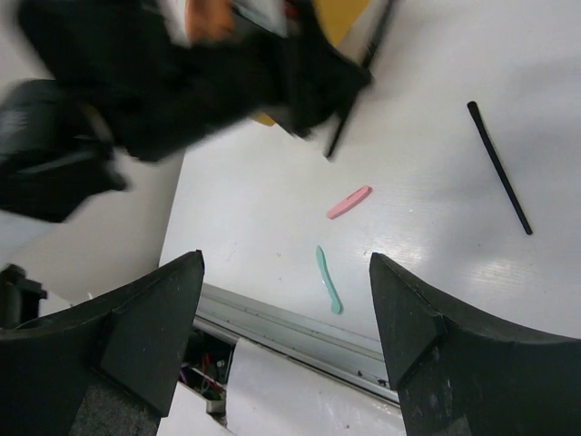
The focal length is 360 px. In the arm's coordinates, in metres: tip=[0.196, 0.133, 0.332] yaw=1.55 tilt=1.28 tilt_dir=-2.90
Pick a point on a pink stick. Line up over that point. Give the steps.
Pink stick: pixel (349, 202)
Where the gripper would land: (494, 303)
Gap right in the image ≈ -0.171 m
Gap up in the image ≈ 0.151 m
Image right, in the arm's axes = (cos(yaw), sin(yaw)) = (cos(1.55), sin(1.55)) = (0.021, 1.000)
Image up, in the arm's axes = (-sin(yaw), cos(yaw)) = (-1.000, 0.021)
Move = gap right · image right + gap up · image up = -0.171 · (0.021, 1.000) + 0.151 · (-1.000, 0.021) = (-0.155, -0.168) m
New position = tip + move = (0.196, 0.133) + (-0.155, -0.168) = (0.041, -0.035) m
Distance to move = √((-0.155)² + (-0.168)²) = 0.229 m
Lined up before the move (within 0.02 m)? 0.229 ≥ 0.02, so no
